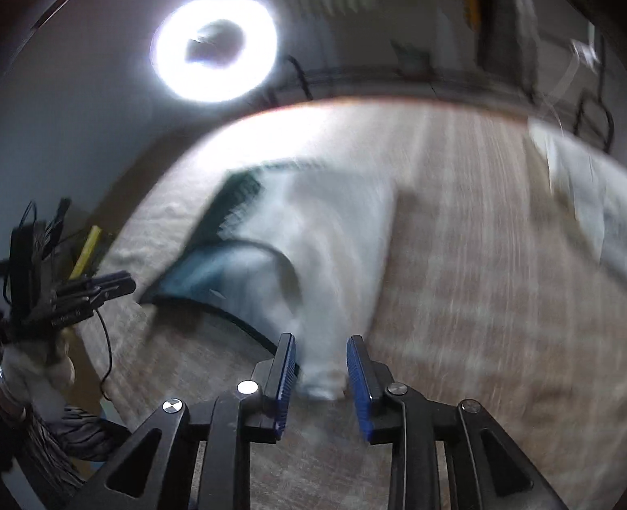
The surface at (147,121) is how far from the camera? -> 71.5 in
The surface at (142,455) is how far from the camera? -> 1.6 in
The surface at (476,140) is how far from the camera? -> 10.9 in
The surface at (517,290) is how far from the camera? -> 6.1 in
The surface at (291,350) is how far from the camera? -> 4.1 in
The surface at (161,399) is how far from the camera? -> 7.4 in
